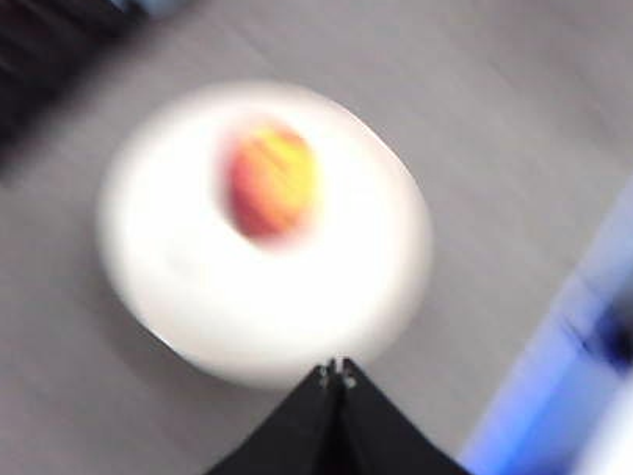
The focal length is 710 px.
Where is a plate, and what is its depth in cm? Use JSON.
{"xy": [217, 303], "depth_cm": 46.1}
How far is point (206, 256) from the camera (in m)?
0.478
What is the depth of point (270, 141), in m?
0.437
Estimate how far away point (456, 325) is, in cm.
45.7
